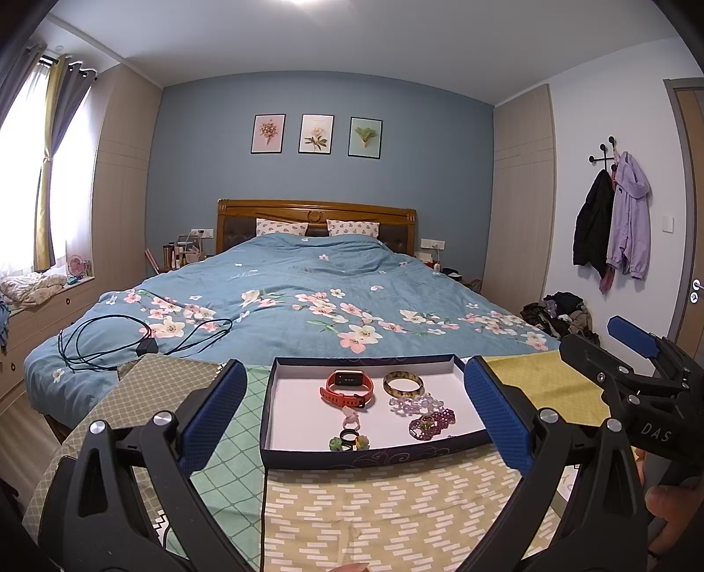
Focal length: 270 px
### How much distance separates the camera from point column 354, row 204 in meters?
2.36

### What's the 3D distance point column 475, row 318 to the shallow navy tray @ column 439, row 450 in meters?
0.84

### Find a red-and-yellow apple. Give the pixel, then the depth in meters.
Red-and-yellow apple not found.

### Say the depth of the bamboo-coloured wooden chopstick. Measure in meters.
Not in this picture.

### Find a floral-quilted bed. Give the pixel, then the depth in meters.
column 308, row 281, 1.09 m

